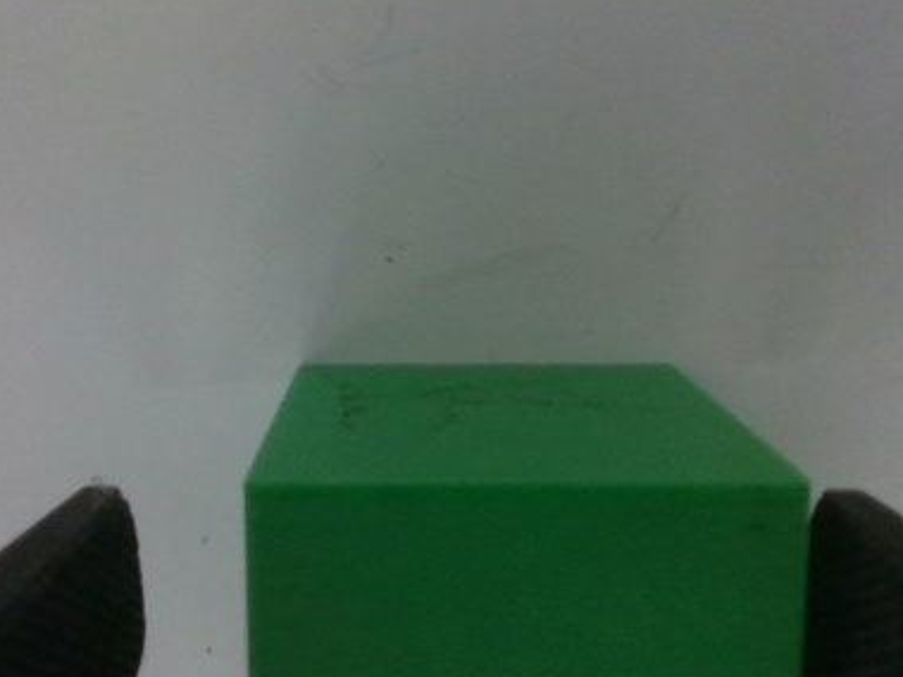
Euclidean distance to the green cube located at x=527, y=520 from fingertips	0.9in.
